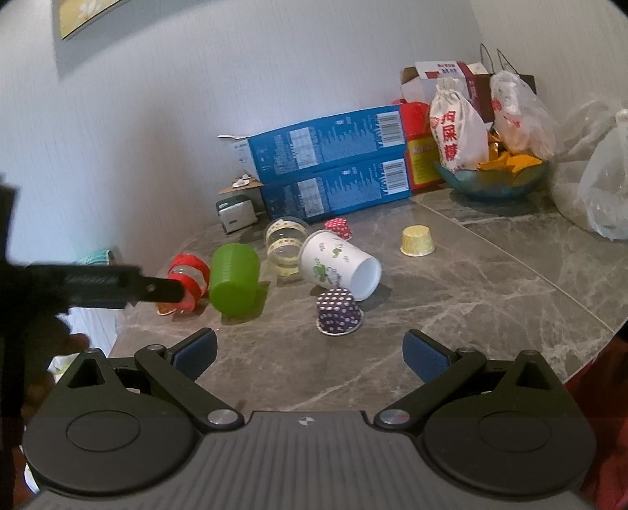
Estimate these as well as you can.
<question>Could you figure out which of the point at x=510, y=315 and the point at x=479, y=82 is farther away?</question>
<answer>the point at x=479, y=82</answer>
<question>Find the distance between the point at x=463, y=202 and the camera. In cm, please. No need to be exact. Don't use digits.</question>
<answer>fifty centimetres</answer>
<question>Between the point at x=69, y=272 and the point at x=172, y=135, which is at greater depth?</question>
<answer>the point at x=172, y=135</answer>
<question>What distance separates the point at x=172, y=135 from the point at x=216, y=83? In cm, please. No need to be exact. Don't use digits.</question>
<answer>nineteen centimetres</answer>
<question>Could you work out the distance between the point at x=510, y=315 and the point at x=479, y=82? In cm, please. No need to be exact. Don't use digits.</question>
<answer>seventy-six centimetres</answer>
